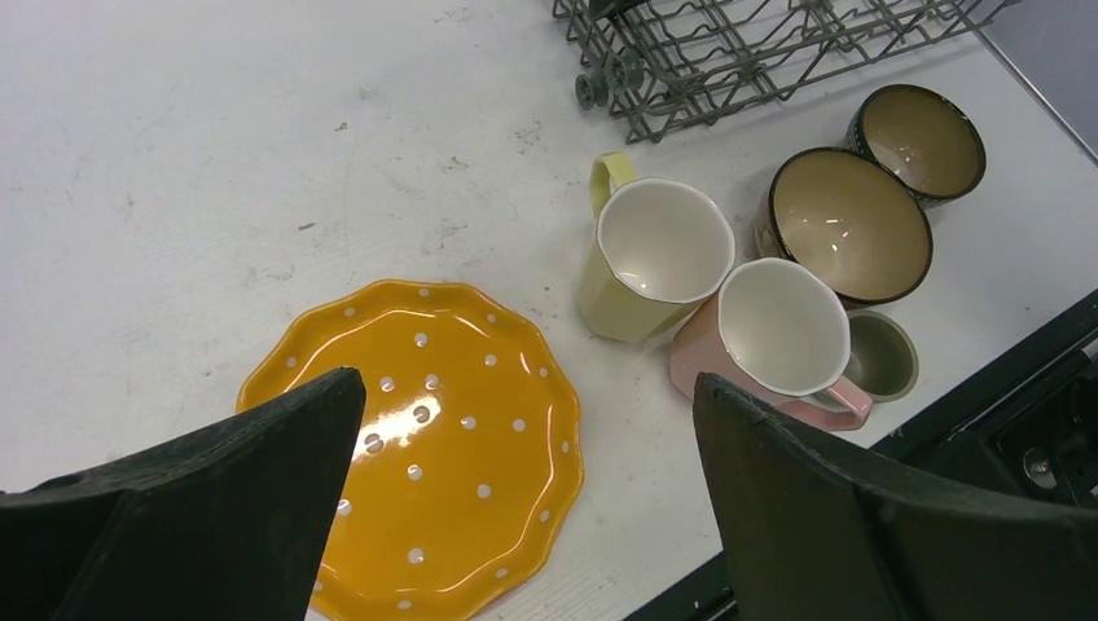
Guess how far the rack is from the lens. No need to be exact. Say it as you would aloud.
twenty-one inches
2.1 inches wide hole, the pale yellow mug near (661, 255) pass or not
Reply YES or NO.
NO
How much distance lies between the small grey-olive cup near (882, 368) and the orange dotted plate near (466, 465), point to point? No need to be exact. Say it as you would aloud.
twelve inches
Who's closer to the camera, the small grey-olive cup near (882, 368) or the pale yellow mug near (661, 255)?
the pale yellow mug
